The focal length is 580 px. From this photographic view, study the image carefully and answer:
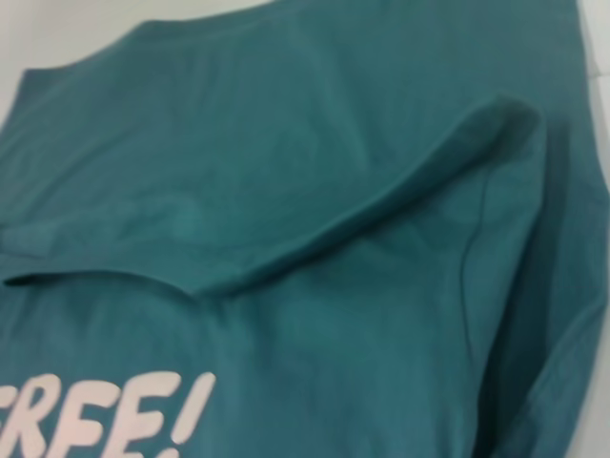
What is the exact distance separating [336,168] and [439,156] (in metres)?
0.065

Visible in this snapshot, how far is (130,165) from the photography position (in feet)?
1.481

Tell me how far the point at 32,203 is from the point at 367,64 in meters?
0.294

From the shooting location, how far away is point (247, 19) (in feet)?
1.699

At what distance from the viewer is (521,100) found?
0.320m

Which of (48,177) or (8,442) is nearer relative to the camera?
(8,442)

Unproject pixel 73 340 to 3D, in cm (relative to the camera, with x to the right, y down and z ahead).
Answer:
(-14.2, 6.5, 35.0)

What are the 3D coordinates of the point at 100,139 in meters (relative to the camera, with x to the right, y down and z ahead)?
(-0.179, -0.079, 0.498)

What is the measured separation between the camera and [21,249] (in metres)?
0.443

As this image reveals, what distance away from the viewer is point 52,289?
39.3 centimetres

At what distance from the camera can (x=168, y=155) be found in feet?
1.439

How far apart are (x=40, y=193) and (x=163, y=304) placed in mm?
216

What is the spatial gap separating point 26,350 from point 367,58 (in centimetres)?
29.6

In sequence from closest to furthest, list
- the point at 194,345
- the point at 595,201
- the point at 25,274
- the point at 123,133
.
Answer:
the point at 595,201
the point at 194,345
the point at 25,274
the point at 123,133

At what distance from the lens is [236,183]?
1.252ft

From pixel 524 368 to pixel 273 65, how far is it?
30.9cm

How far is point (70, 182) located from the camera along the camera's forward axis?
0.474m

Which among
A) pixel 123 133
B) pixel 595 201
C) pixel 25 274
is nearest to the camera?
pixel 595 201

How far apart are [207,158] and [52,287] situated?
13.6 cm

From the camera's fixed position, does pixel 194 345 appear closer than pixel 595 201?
No

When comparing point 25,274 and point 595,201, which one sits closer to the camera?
point 595,201

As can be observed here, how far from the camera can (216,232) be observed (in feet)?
1.174

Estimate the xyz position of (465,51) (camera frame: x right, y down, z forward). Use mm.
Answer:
(98, -114, 369)
